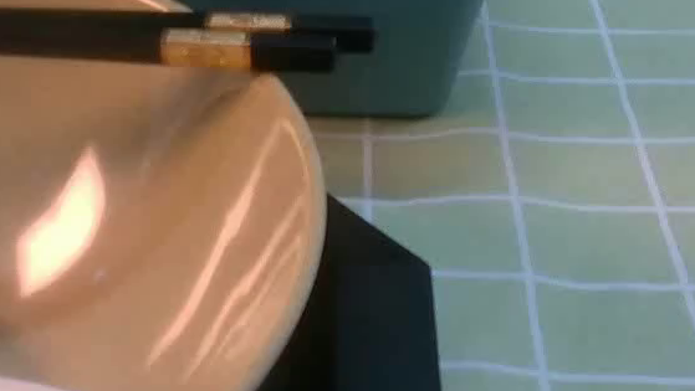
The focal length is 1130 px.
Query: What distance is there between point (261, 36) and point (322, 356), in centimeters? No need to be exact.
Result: 8 cm
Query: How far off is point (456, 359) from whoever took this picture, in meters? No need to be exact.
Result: 0.30 m
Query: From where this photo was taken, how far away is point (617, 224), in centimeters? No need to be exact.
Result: 34 cm
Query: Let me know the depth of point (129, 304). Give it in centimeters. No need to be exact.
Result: 27 cm
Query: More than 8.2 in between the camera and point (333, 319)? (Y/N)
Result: Y
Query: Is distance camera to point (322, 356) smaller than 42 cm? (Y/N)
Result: Y
